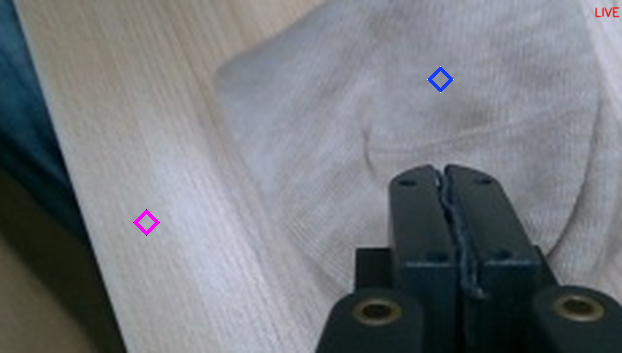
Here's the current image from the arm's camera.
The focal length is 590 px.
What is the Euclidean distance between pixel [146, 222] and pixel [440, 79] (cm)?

8.5cm

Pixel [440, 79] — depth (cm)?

14.9cm

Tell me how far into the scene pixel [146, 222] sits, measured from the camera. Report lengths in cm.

15.9cm

